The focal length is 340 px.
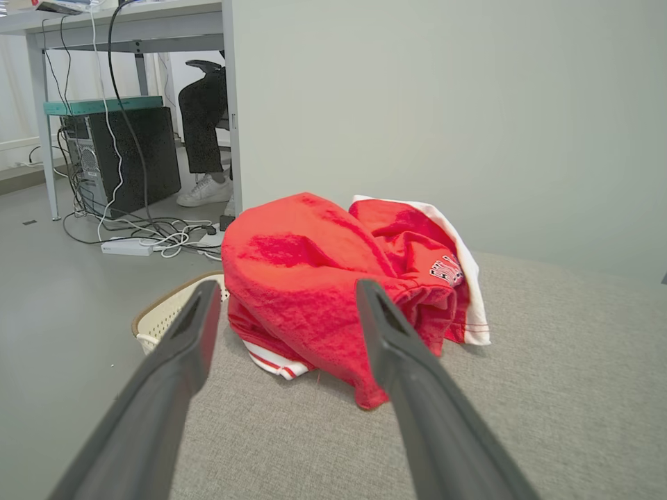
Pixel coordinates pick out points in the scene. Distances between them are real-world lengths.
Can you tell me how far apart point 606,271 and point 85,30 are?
4.904 ft

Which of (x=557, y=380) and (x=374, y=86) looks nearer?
(x=557, y=380)

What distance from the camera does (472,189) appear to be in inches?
30.25

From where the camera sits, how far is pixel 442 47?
68.6 cm

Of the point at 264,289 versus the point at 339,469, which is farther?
the point at 264,289

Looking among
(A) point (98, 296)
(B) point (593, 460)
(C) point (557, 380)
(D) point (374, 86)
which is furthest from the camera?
(A) point (98, 296)

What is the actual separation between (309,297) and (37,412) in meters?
0.832

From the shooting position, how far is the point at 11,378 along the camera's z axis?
739mm

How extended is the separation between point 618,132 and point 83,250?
172.1cm

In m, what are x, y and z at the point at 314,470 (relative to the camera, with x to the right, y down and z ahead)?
(-0.012, 0.143, 0.212)

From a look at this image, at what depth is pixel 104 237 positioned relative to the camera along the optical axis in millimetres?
1409

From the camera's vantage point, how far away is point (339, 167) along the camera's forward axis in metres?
0.840

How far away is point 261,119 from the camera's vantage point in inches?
33.57

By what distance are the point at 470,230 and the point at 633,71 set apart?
38.0 centimetres

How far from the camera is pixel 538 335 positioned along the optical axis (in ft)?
1.096

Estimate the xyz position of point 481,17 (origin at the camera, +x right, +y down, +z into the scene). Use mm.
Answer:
(267, -420, 650)

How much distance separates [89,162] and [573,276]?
1.647 meters

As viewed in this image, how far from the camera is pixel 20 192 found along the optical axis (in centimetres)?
190.5

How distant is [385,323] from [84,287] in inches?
53.24

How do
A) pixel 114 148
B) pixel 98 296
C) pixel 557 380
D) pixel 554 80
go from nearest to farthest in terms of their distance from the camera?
pixel 557 380, pixel 554 80, pixel 98 296, pixel 114 148

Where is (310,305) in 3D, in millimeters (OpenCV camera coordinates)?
(-17, 42, 255)

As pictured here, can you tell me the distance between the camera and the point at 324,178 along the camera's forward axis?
33.99 inches

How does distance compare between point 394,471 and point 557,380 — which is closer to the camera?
point 394,471
